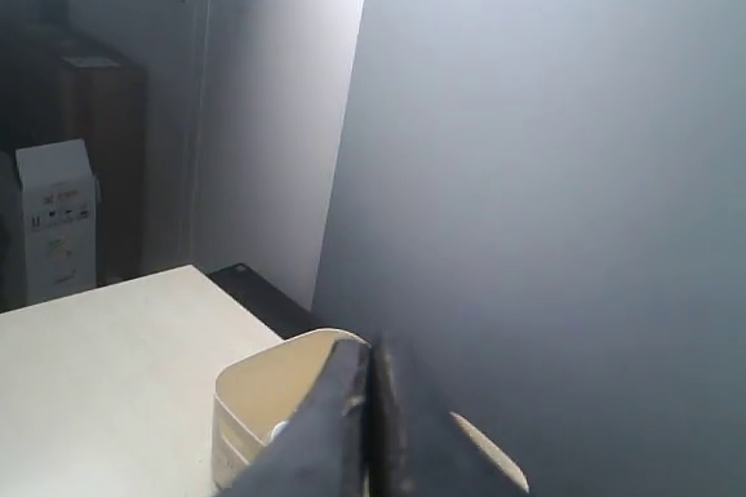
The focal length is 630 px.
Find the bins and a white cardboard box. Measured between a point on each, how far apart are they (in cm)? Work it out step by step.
Bins: at (254, 382), depth ≈ 89.0 cm
White cardboard box: at (54, 221), depth ≈ 195.9 cm
Offset across the image ≈ 83.8 cm
Depth offset = 195.9 − 89.0 = 106.9 cm
Straight-line distance = √(offset across the image² + depth offset²) = √(83.8² + 106.9²) = 135.8 cm
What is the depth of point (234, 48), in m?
1.637
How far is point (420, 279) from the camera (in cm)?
130.9
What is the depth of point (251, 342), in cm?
111.9
